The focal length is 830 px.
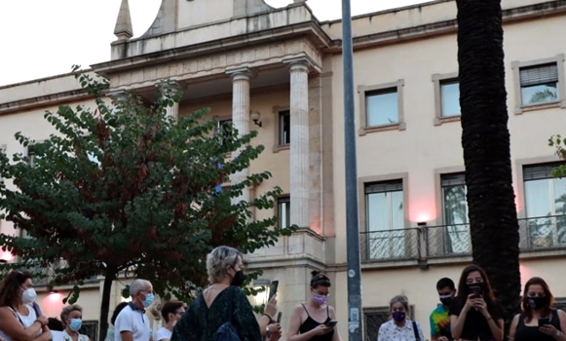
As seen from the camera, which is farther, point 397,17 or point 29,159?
point 397,17

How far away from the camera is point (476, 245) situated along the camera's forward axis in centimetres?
915

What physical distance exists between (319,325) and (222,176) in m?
7.64

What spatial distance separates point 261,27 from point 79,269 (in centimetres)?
1567

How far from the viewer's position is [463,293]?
24.3 feet

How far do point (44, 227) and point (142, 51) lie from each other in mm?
17427

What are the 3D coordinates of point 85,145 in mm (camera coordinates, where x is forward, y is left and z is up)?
(14260, 3400, 423)

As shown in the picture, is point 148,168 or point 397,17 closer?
point 148,168

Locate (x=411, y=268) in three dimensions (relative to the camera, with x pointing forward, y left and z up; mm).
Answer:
(26175, -4094, -3117)

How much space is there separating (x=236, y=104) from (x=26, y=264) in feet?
47.9

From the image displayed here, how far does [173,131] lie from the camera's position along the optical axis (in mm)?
14858

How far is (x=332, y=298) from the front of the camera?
2645cm

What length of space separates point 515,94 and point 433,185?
3784 millimetres

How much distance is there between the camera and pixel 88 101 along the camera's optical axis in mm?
32498

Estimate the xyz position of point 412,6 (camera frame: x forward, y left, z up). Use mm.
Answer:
(27781, -4293, 5423)

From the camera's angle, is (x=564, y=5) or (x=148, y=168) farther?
(x=564, y=5)

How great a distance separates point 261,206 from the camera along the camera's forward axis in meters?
15.4

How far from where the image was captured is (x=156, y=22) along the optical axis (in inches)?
1217

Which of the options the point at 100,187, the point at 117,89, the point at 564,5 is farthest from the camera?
the point at 117,89

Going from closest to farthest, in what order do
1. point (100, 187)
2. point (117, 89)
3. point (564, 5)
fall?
point (100, 187)
point (564, 5)
point (117, 89)

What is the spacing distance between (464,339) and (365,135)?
20.6 m

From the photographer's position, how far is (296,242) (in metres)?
26.1

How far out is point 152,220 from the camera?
43.3ft
